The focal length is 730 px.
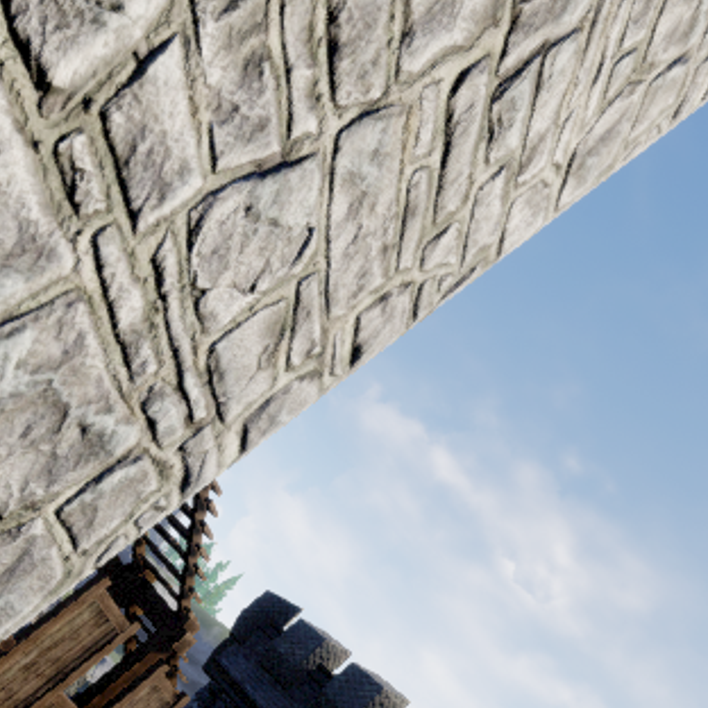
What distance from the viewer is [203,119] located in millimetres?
2707

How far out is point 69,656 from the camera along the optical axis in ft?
26.7

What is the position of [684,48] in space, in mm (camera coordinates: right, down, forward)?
(2253, -2143, 5747)

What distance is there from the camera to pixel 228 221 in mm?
3129

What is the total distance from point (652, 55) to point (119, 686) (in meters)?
9.80

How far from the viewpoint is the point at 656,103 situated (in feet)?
19.7

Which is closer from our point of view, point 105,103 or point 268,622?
point 105,103

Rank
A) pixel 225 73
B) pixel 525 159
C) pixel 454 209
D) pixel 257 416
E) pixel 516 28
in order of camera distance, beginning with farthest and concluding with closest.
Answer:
pixel 525 159
pixel 454 209
pixel 257 416
pixel 516 28
pixel 225 73

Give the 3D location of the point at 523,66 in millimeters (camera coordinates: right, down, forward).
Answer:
(860, -1540, 4229)

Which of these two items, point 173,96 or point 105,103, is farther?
point 173,96

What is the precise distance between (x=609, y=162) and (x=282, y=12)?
393cm

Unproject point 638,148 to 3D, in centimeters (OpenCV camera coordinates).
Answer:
(216, -160, 630)

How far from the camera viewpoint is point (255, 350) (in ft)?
12.7

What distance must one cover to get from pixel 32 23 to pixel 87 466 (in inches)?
80.4

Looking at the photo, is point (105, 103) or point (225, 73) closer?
point (105, 103)

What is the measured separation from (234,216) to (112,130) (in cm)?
80

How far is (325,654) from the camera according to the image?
831 inches

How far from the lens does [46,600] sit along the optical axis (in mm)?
3745

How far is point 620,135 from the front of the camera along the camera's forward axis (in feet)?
19.2

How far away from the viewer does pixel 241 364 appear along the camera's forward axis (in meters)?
3.85

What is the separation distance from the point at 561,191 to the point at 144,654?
8.47 meters

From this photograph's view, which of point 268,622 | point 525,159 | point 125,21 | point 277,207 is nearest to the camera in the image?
point 125,21

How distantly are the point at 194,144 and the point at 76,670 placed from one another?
304 inches
